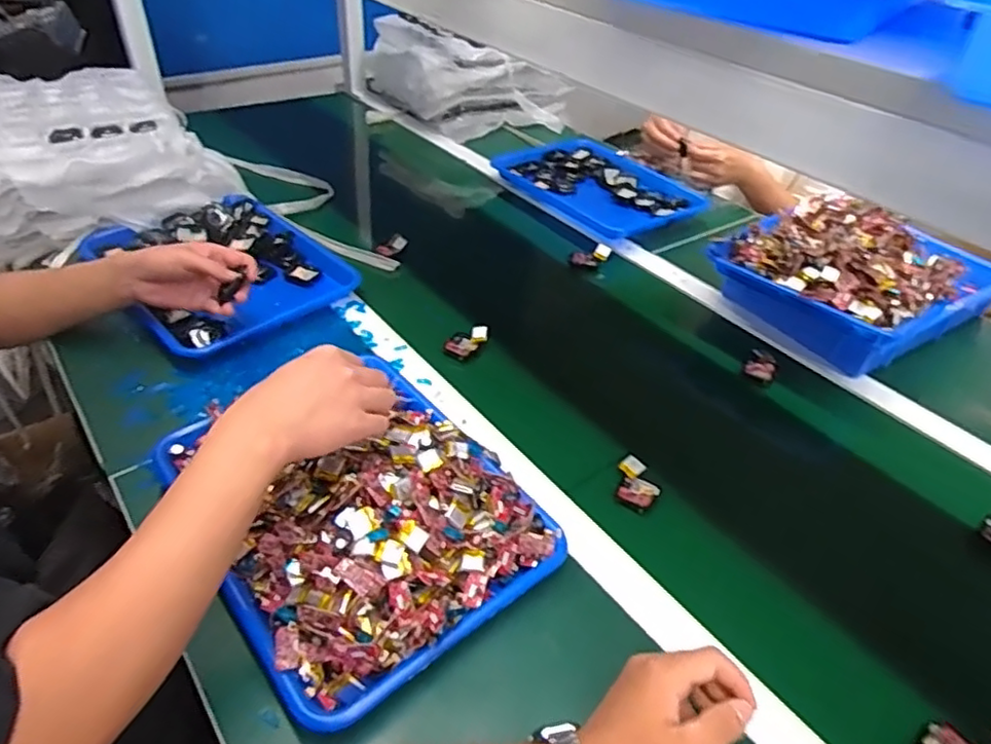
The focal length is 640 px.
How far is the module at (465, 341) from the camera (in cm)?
79.4
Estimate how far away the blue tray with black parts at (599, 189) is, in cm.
114.9
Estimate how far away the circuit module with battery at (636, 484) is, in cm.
63.9
